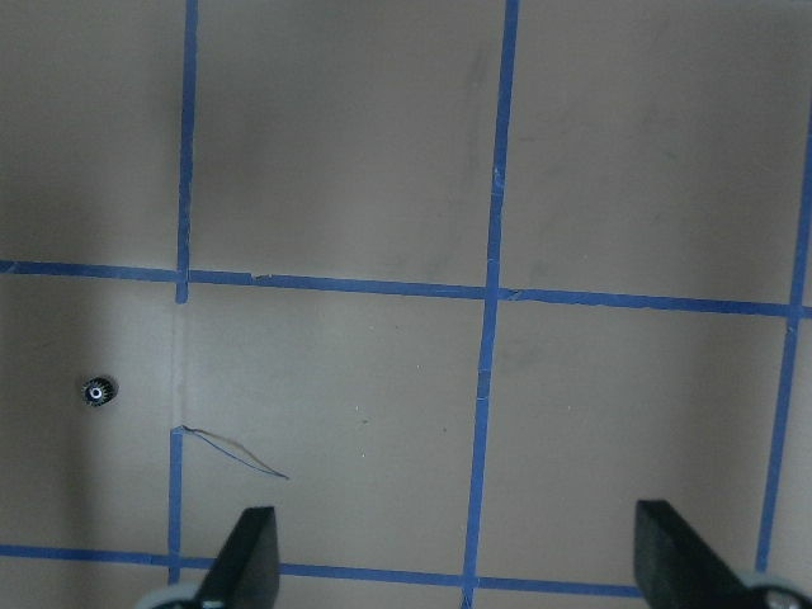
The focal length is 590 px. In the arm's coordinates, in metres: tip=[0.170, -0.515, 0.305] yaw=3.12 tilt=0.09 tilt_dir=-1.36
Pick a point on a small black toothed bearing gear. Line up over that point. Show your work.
Small black toothed bearing gear: at (99, 390)
Going straight down, the gripper lands at: (433, 366)
Error right in the picture ~ -0.267 m
Error up in the picture ~ -0.013 m
Picture right, in the arm's axes = (cos(yaw), sin(yaw)) = (cos(3.12), sin(3.12)) = (-1.000, 0.022)
Picture up, in the arm's axes = (-sin(yaw), cos(yaw)) = (-0.022, -1.000)
Move = error right * picture right + error up * picture up = -0.267 * (-1.000, 0.022) + (-0.013) * (-0.022, -1.000) = (0.267, 0.007) m
New position = tip + move = (0.170, -0.515) + (0.267, 0.007) = (0.437, -0.508) m
Length of the move = sqrt(0.267**2 + 0.007**2) = 0.267 m
Lined up to begin with (within 0.02 m)? 0.267 >= 0.02, so no
